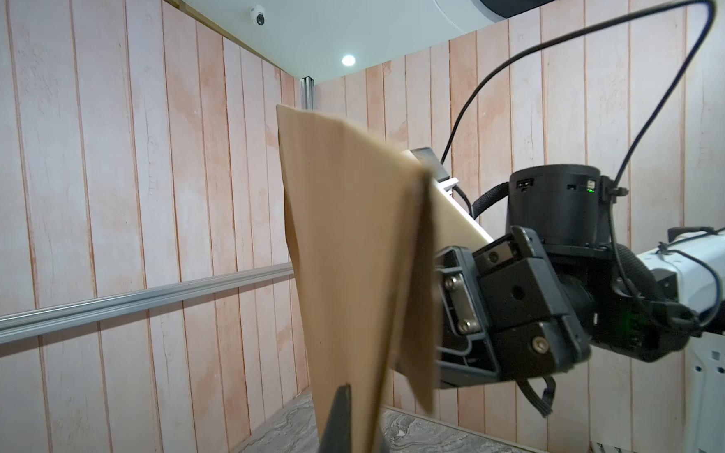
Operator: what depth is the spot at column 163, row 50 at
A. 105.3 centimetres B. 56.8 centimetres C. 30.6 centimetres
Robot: B
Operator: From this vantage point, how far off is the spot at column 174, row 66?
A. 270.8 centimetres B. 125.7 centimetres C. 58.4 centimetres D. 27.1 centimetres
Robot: C
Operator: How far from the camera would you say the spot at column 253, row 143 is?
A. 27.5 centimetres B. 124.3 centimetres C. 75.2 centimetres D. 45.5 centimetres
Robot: C
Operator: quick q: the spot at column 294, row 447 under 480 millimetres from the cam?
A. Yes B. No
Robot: B
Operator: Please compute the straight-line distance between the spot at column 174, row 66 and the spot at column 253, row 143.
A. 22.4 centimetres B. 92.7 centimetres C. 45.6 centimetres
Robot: A
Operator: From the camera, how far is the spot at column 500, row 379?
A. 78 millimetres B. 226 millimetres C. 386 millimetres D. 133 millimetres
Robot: D
